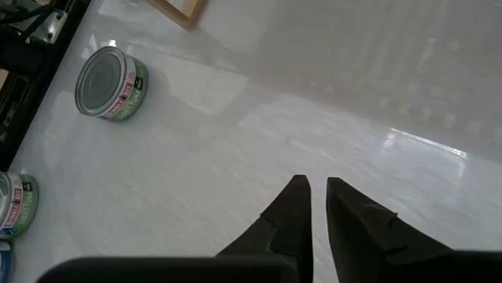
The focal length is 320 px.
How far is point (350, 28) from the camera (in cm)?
28.6
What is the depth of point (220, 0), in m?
0.37
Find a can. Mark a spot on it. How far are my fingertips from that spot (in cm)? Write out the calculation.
Where the fingertips would meet: pixel (318, 188), depth ≈ 10.9 cm
Can: pixel (110, 91), depth ≈ 35.7 cm
Forward = object depth − fingertip depth = 35.7 − 10.9 = 24.8 cm
Right of the fingertips ≈ -20.8 cm
Down from the fingertips ≈ -6.5 cm
Distance = √(forward² + right² + down²) = √(24.8² + (-20.8)² + (-6.5)²) = 33.0 cm
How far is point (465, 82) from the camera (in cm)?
23.4
